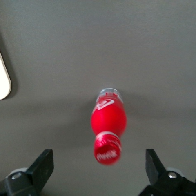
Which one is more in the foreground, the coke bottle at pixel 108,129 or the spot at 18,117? the coke bottle at pixel 108,129
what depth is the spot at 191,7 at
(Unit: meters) 0.260 m
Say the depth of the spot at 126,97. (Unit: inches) 12.3 in
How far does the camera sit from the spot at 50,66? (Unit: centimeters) 30.4 cm
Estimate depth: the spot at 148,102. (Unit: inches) 12.3 in
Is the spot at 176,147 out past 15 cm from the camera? yes
